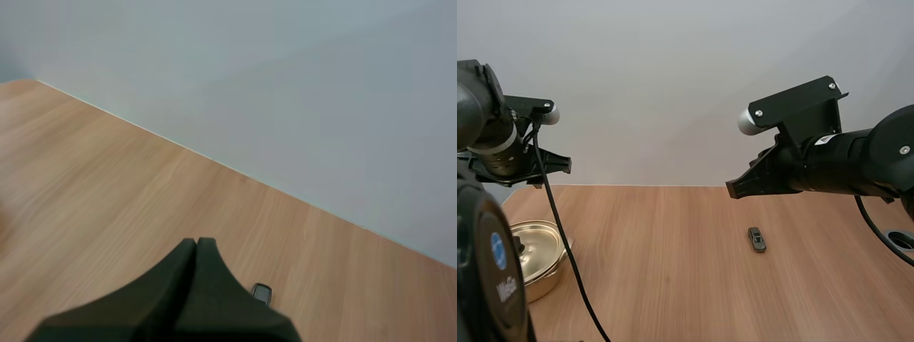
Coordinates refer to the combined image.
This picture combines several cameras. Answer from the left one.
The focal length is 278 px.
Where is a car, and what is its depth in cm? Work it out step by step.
Position in the image: (262, 292)
Edge pixels: (253, 286), (270, 298)
Apparent size = sqrt((270 - 253)^2 + (298 - 286)^2) = 21 px
Physical size: about 2.6 cm
Distance from the camera = focal length * physical size / apparent size = 278 * 2.6 / 21 = 34.4 cm
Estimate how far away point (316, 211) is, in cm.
50.1
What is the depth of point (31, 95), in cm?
57.6
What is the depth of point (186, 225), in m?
0.430
